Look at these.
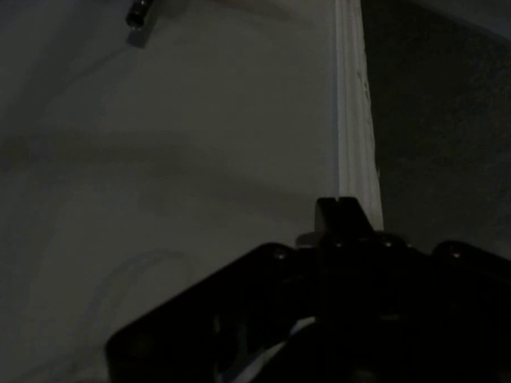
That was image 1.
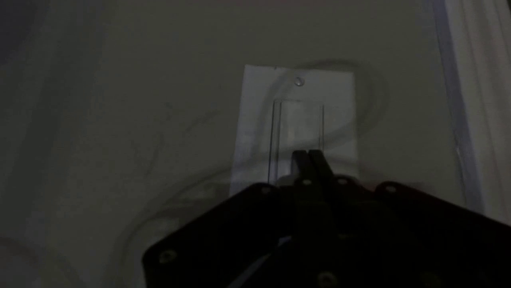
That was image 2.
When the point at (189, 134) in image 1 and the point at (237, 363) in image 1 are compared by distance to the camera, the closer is the point at (237, 363) in image 1.
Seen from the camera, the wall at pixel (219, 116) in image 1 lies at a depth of 455 millimeters.
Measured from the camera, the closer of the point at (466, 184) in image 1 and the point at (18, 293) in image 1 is the point at (18, 293) in image 1.
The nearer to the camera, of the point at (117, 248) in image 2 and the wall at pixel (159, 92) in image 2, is the point at (117, 248) in image 2.
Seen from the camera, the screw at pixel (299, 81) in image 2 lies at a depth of 208 millimeters.
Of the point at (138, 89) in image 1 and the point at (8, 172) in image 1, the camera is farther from the point at (138, 89) in image 1.
